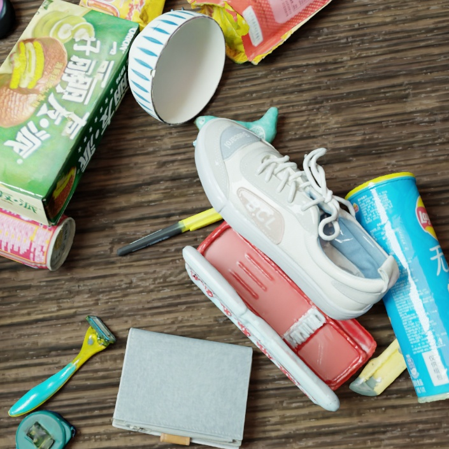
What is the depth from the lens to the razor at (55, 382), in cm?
61.2
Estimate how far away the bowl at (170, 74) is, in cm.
62.2
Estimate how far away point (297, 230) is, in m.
0.51
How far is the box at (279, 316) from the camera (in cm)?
57.0
